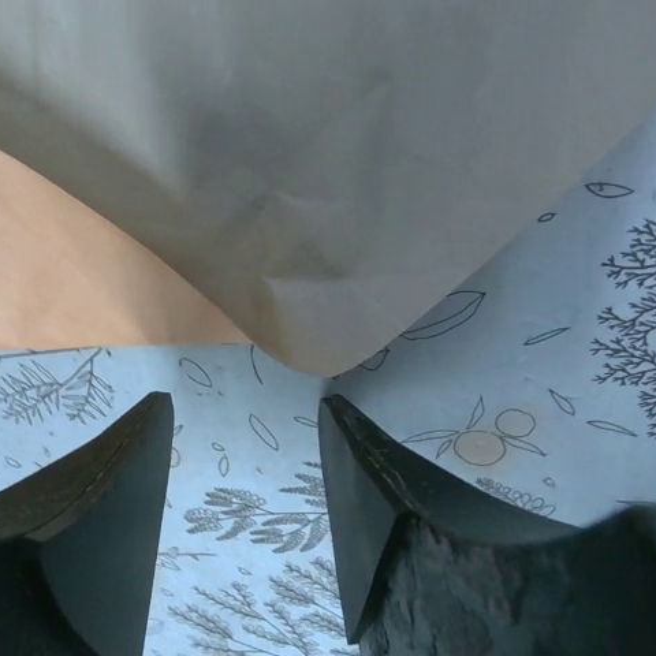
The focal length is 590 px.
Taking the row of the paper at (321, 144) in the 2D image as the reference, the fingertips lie below it.
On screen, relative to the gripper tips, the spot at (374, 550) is lower.
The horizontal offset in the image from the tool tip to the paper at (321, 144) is 0.016 m to the right.
